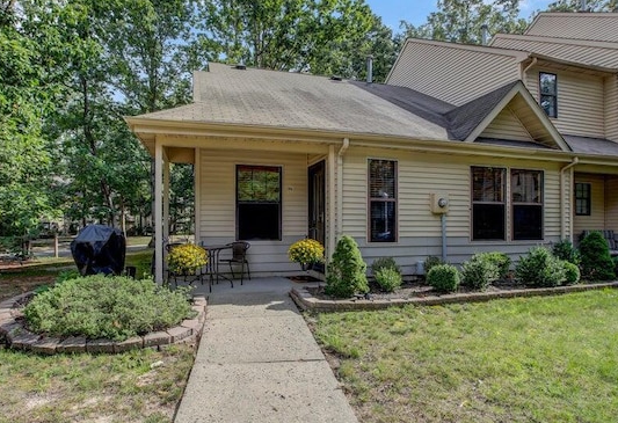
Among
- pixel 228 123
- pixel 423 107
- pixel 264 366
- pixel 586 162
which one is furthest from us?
pixel 423 107

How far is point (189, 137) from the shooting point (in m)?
5.89

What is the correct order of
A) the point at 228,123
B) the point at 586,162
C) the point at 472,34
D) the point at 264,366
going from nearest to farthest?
the point at 264,366
the point at 228,123
the point at 586,162
the point at 472,34

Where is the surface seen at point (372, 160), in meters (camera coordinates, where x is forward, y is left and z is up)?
(7.28, -1.27, 1.03)

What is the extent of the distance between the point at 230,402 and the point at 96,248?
4.44 meters

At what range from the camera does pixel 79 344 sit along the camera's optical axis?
3.60m

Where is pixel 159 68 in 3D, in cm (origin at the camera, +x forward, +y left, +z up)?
(1730, 746, 708)

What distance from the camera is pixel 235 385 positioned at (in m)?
3.14

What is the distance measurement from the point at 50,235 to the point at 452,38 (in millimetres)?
30807

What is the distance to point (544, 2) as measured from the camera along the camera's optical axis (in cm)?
2955

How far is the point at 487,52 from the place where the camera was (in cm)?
1136

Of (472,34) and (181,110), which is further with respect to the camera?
(472,34)

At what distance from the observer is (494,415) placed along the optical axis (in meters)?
2.80

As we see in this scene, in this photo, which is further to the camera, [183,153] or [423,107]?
[423,107]

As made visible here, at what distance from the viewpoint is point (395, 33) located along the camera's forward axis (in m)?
27.1

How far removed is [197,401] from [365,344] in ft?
6.50

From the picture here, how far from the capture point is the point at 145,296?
4.48 metres

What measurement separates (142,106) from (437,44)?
1326 centimetres

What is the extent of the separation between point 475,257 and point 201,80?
7776mm

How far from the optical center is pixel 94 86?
15.3 metres

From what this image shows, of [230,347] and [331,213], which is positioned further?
[331,213]

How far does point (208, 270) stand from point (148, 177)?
9.62 metres

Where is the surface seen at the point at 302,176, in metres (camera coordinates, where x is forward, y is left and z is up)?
(8.32, 0.18, 0.81)
